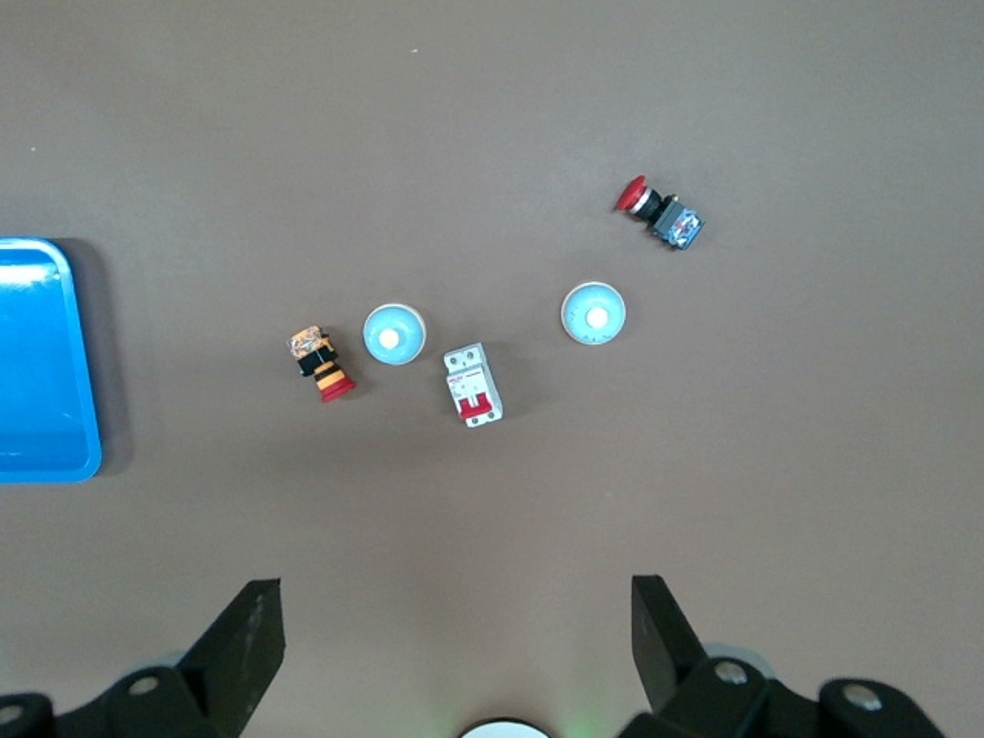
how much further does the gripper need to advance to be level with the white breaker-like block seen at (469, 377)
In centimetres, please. About 40.8 centimetres, forward only.
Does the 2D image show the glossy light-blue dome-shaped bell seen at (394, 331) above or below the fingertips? In the 2D image, the glossy light-blue dome-shaped bell seen at (394, 331) is above the fingertips.
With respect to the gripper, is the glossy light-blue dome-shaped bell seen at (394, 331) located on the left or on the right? Easy: left.
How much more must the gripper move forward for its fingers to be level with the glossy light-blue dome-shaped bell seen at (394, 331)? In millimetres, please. Around 431 millimetres to go.
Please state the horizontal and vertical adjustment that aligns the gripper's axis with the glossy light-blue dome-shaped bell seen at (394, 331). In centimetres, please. The gripper should go 8.4 centimetres to the left and 5.0 centimetres up.
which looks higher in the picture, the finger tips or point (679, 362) In the picture, point (679, 362) appears higher than the finger tips.
